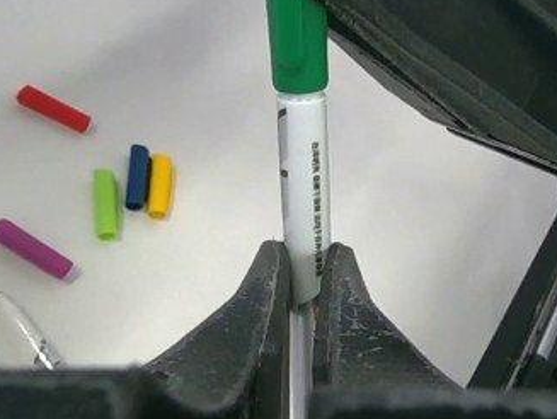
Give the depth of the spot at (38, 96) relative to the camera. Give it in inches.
15.9 inches.
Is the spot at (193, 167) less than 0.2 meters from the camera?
No.
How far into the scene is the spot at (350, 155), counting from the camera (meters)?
0.505 meters.
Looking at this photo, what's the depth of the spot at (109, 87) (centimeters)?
44.1 centimeters.
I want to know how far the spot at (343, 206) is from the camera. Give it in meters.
0.476 meters.
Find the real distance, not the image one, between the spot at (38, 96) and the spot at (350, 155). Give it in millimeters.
222 millimeters.
